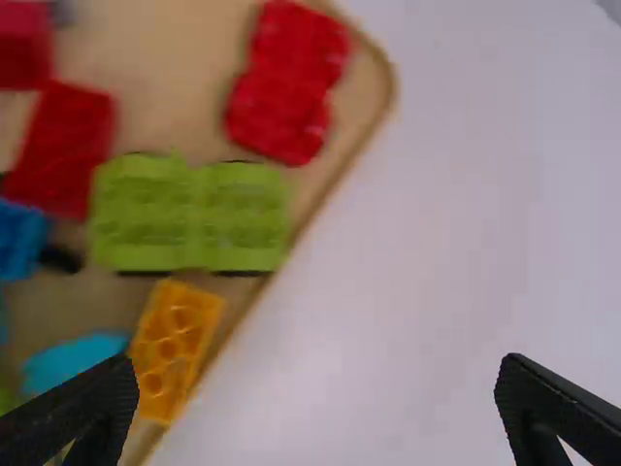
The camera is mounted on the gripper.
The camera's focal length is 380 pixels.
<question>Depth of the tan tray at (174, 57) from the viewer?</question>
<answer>22.1 centimetres</answer>
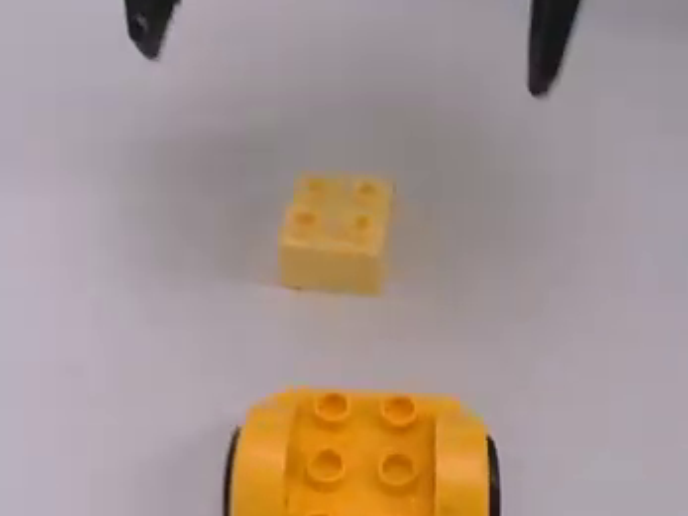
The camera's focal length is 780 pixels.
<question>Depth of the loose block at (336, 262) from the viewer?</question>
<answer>24.1 centimetres</answer>
